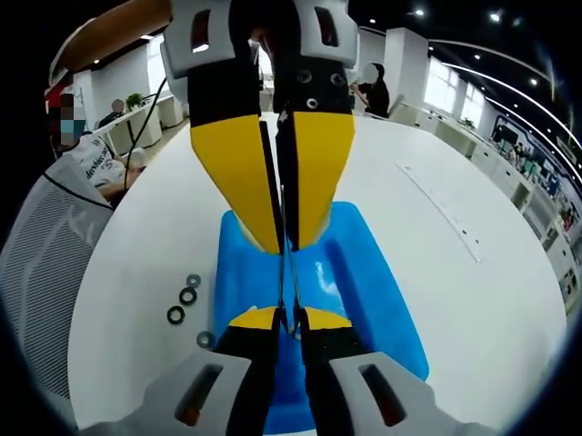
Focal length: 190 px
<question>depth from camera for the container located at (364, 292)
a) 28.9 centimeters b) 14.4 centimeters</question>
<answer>b</answer>
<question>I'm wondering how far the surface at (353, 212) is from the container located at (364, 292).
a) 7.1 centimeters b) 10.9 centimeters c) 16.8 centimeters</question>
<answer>a</answer>
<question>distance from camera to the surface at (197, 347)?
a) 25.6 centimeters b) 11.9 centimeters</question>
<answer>b</answer>
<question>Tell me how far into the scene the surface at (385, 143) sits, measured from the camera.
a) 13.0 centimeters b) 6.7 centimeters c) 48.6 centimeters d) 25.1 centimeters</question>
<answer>c</answer>
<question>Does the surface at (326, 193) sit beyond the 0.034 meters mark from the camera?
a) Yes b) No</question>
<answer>a</answer>
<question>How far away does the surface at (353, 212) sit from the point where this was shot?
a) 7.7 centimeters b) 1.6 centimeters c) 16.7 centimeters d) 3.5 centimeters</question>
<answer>c</answer>
